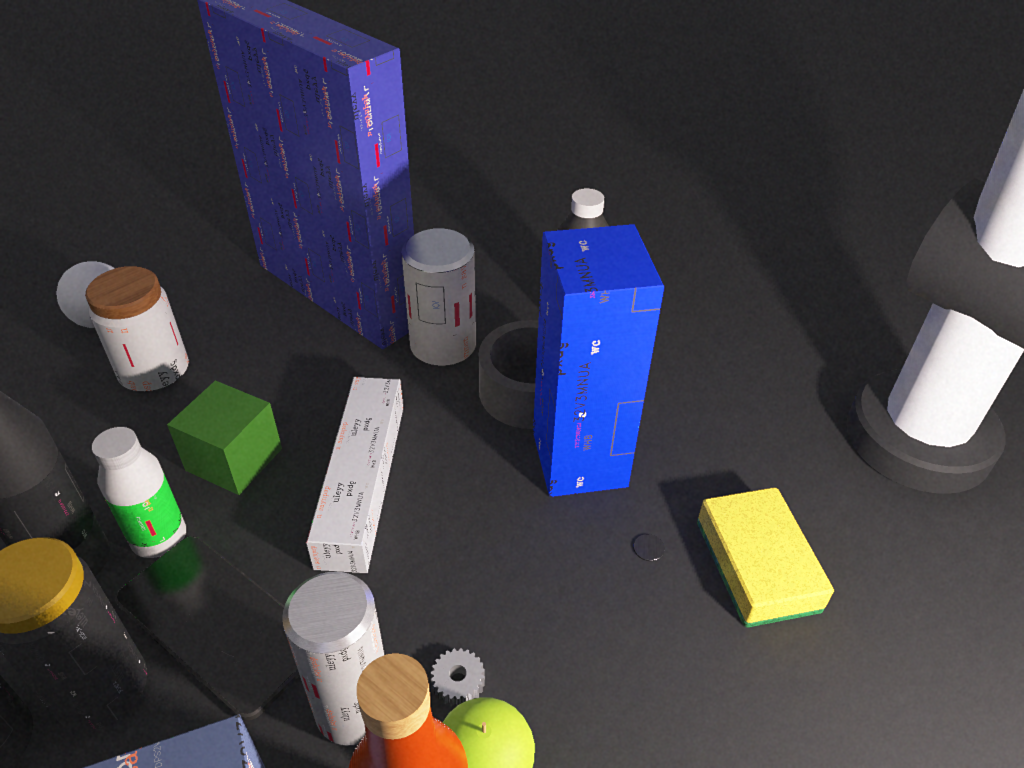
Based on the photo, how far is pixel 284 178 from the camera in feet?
2.62

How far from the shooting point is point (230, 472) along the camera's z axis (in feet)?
2.27

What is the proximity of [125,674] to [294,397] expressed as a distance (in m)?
0.30

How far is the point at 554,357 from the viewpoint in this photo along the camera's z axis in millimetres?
624

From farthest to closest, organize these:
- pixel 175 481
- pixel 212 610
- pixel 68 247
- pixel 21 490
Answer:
pixel 68 247 → pixel 175 481 → pixel 212 610 → pixel 21 490

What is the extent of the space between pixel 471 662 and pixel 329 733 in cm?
10.6

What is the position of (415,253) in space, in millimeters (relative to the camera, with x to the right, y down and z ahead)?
(-87, -117, 757)

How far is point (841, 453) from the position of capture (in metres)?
0.76

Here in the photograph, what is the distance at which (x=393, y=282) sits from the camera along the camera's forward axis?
31.77 inches

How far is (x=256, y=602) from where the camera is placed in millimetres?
632

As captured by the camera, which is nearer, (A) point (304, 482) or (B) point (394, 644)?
(B) point (394, 644)

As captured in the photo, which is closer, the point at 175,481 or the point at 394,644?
the point at 394,644

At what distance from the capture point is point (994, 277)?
597mm

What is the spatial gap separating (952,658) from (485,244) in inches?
24.49

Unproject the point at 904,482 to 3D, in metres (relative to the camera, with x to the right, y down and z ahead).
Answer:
(0.337, 0.085, 0.725)

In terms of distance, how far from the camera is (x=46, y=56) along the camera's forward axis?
1.32m

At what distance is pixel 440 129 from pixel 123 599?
77.1 centimetres
